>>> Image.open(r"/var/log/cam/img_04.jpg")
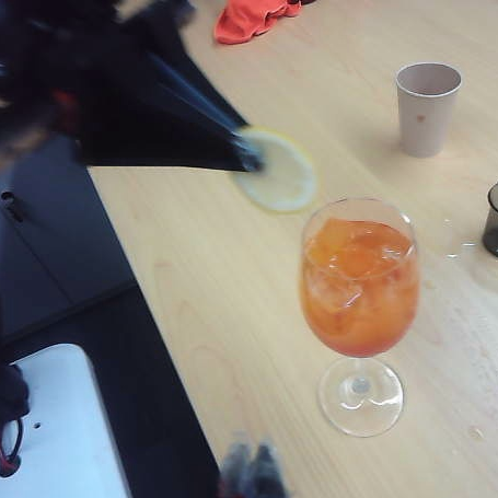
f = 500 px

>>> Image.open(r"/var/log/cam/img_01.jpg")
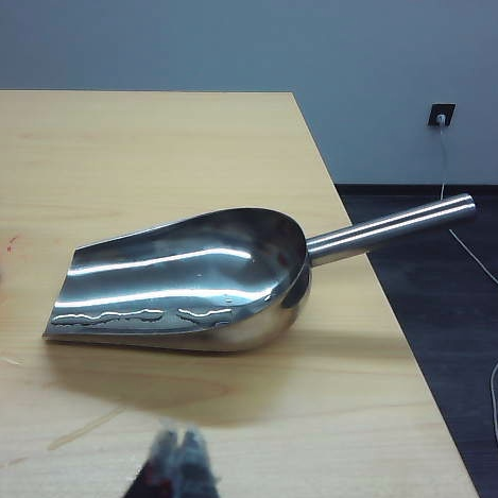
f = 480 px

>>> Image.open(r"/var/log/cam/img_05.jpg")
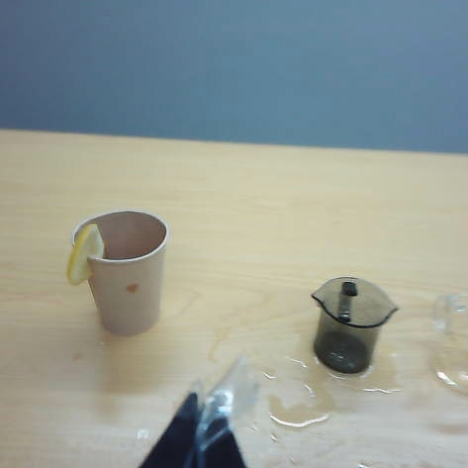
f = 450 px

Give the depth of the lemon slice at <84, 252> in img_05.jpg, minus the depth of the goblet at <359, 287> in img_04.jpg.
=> 4.9 cm
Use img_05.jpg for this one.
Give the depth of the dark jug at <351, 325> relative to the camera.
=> 34.5 cm
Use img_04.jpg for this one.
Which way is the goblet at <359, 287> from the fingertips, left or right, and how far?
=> 3.9 cm right
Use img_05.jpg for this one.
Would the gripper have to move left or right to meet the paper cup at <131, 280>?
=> left
